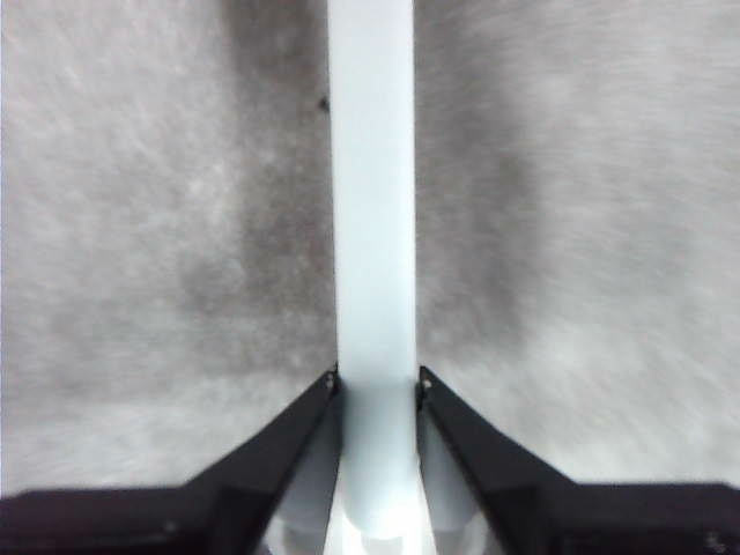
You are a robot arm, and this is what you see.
Q1. Work out how far the spot at pixel (331,402) is from the camera's viewpoint. Answer in m. Number only.
A1. 0.110

Q2. Does the spot at pixel (249,214) appear deeper in the image than the spot at pixel (359,96)?
A2. yes

Q3. Need depth of the spot at pixel (511,169) from the camera. Answer in m. Number only.
A3. 0.154

Q4. I'm wondering how far the spot at pixel (511,169) is from the spot at pixel (265,208). Answer in m. Number only.
A4. 0.073

